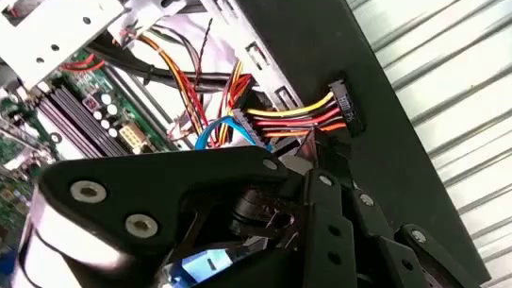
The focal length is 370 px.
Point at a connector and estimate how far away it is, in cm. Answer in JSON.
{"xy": [352, 117], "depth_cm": 15.0}
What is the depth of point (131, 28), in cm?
25.3
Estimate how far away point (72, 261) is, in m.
0.068
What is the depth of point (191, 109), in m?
0.265
